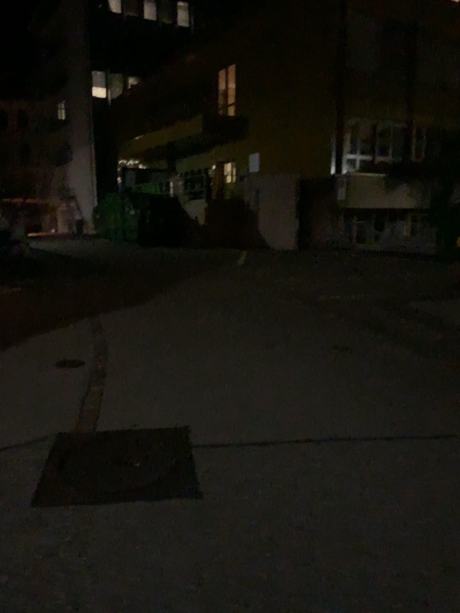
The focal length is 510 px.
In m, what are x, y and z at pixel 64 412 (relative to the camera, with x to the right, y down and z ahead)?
(-1.17, 0.80, 3.66)

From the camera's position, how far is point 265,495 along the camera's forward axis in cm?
265

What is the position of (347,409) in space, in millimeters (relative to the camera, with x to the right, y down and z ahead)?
(886, 821, 3838)

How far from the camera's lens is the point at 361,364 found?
474 cm

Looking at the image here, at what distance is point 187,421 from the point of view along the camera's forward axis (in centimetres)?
356

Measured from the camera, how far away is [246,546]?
7.38 ft

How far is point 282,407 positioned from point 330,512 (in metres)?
1.36

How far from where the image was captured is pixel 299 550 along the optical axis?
2227 millimetres

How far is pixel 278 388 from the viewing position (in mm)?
4203

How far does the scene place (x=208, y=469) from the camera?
2898 mm

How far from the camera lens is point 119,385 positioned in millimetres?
4137

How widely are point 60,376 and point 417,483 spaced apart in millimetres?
2882

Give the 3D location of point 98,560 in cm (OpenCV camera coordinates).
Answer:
(-54, 108, 213)

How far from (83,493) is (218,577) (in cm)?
91

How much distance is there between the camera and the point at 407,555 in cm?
221

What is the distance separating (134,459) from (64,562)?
887mm
